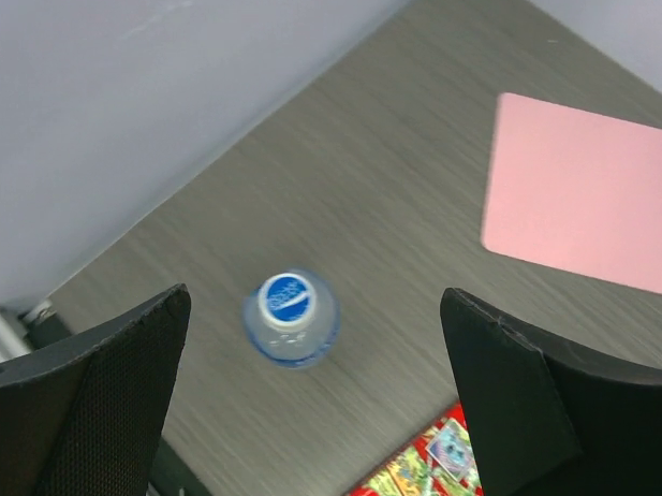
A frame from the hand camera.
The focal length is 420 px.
From the camera's viewpoint, the closer of the point at 482,466 and the point at 508,135 is the point at 482,466.
From the camera's viewpoint, the closer of the point at 542,368 and the point at 635,397 is the point at 635,397.
From the camera's viewpoint, the closer of the point at 72,399 and the point at 572,89 is the point at 72,399.
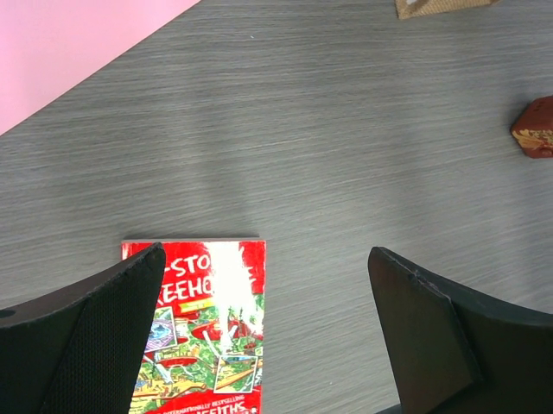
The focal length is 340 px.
From the camera's viewpoint, the closer of the point at 60,259 and the point at 413,110 is the point at 60,259.
From the camera's viewpoint, the closer of the point at 487,85 and the point at 138,101 is the point at 138,101.
From the camera's viewpoint, the closer of the point at 85,315 and the point at 295,396 is the point at 85,315.
